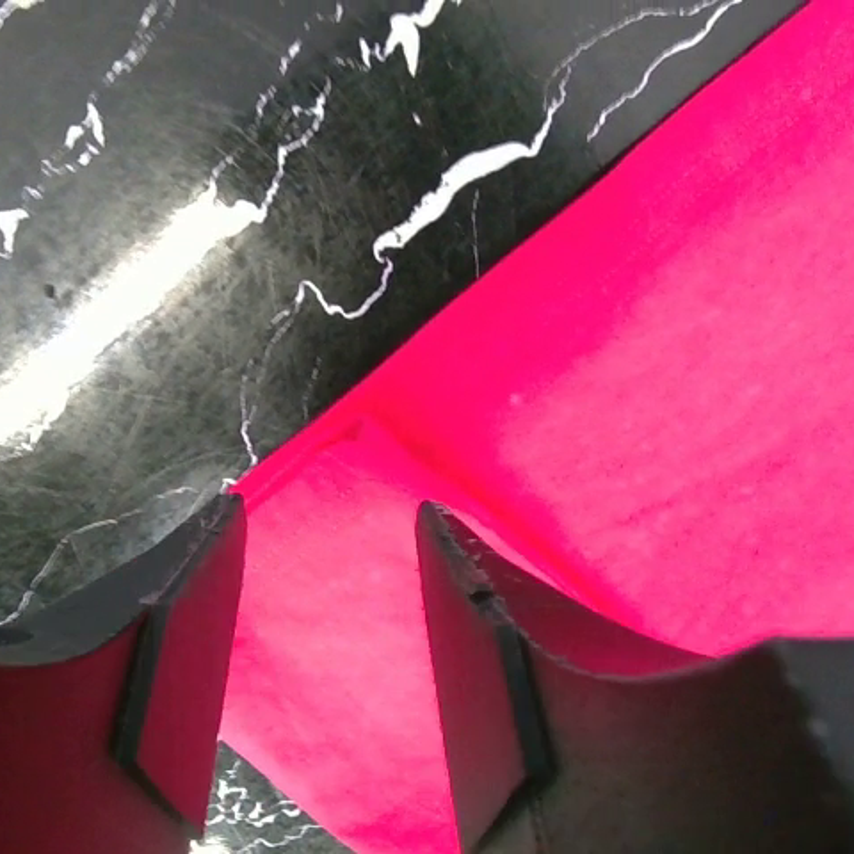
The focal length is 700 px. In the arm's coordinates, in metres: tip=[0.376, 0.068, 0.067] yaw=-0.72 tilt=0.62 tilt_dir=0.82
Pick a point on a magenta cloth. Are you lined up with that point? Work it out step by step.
Magenta cloth: at (659, 404)
Going straight down, the gripper lands at: (327, 456)
Gap right in the image ≈ 0.097 m
Gap up in the image ≈ 0.016 m
Image right, in the arm's axes = (cos(yaw), sin(yaw)) = (cos(-0.72), sin(-0.72)) = (0.752, -0.659)
Image up, in the arm's axes = (-sin(yaw), cos(yaw)) = (0.659, 0.752)
Move = gap right · image right + gap up · image up = 0.097 · (0.752, -0.659) + 0.016 · (0.659, 0.752) = (0.083, -0.052) m
Goal = tip + move = (0.376, 0.068) + (0.083, -0.052) = (0.459, 0.016) m
Length of the move = √(0.083² + (-0.052)²) = 0.098 m
Lined up (within 0.02 m)? 0.098 ≥ 0.02, so no
